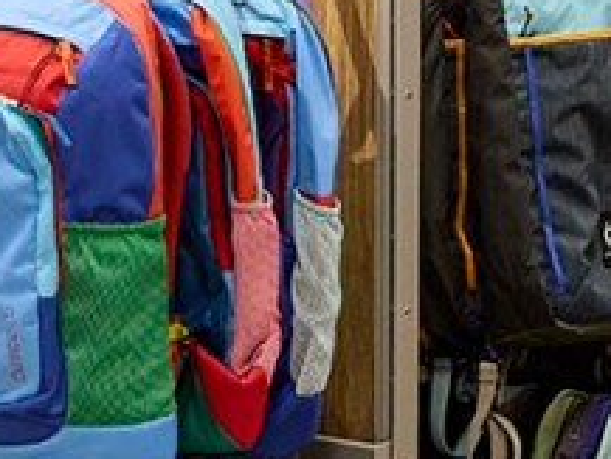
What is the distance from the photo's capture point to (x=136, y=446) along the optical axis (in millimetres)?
2511

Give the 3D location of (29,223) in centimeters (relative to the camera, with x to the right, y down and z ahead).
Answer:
(-24, 0, 242)

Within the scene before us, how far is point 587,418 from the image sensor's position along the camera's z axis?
10.5ft

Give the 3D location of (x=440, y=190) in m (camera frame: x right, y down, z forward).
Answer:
(0.15, -0.04, 3.03)

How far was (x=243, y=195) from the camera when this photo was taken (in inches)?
103

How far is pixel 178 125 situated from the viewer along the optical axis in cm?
256

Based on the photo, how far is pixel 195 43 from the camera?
102 inches

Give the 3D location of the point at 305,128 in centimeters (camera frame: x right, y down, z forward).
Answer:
(0, -10, 273)

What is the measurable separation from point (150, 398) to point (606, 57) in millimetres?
757

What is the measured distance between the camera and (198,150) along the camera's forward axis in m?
2.62

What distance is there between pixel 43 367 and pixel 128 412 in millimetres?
111

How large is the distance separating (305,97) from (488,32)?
13.0 inches

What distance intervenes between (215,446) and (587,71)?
0.62 metres

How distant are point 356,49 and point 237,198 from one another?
0.44 m

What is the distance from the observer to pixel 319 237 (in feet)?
8.97

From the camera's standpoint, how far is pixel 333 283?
2.76 m

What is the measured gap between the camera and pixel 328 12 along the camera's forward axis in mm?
3043

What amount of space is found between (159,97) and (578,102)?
631 millimetres
